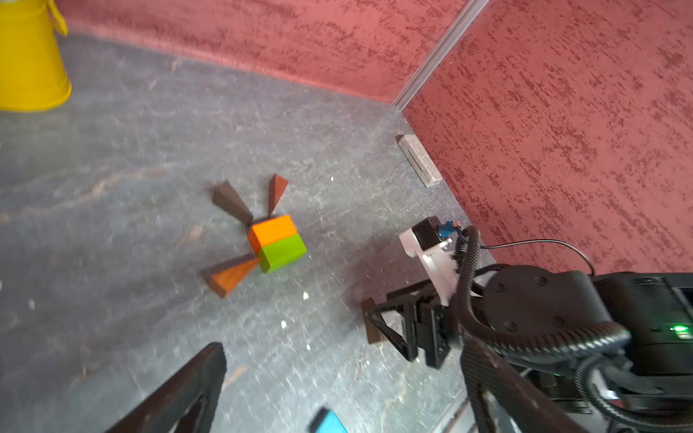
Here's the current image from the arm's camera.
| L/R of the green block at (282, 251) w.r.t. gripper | Left. |
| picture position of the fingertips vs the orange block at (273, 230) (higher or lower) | Lower. |
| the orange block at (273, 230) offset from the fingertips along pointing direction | 237 mm. |
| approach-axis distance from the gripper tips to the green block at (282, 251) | 219 mm. |
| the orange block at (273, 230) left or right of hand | Left. |
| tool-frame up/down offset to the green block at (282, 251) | 108 mm down. |
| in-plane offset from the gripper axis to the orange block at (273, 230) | 101 mm left, 87 mm down. |
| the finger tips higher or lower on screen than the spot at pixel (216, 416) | Higher. |
